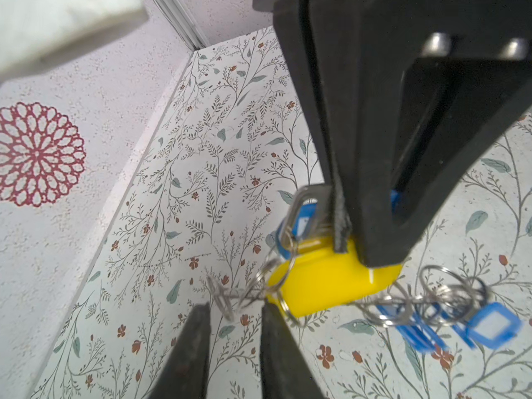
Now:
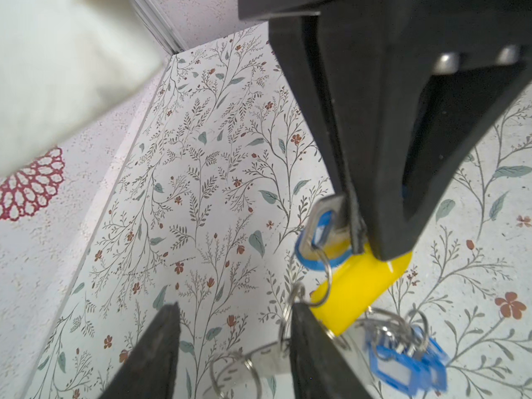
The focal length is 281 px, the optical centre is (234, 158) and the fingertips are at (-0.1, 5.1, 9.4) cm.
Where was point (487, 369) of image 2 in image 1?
[518, 393]
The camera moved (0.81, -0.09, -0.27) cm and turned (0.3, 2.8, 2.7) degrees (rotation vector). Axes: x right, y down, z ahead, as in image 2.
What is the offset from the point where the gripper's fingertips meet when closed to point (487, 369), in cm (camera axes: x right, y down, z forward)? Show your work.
In image 1: (518, 393)
Lens distortion: small, but non-square pixels can throw off triangulation
Estimated depth ≈ 21.4 cm
Right of the camera ≈ 19.5 cm
Down from the camera ≈ 15.1 cm
Offset = (right, down, depth) − fingertips = (19.5, 15.1, 21.4) − (-0.1, 5.1, 9.4) = (19.6, 10.0, 12.0) cm
Is that point where the fingertips would close? no
